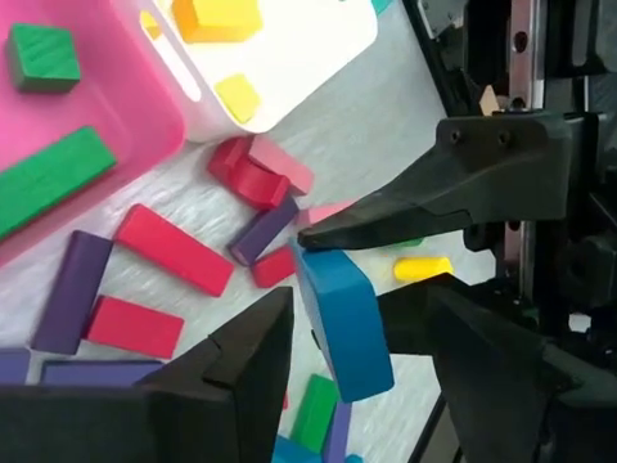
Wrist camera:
**Question:** If a laser pointer's dot moved from the blue block at (336, 287) to the purple block at (70, 304) on a screen displaying this picture, would it travel left or right?
**Answer:** left

**Question:** Suppose each object is pasted where the other one was. Is the small yellow block at (238, 95) now to the left or right of the blue block at (336, 287)?
**Answer:** right

**Question:** When pixel columns are numbered from the right, which object has the smaller column index, the purple block at (70, 304) or the small yellow block at (238, 95)?
**Answer:** the small yellow block

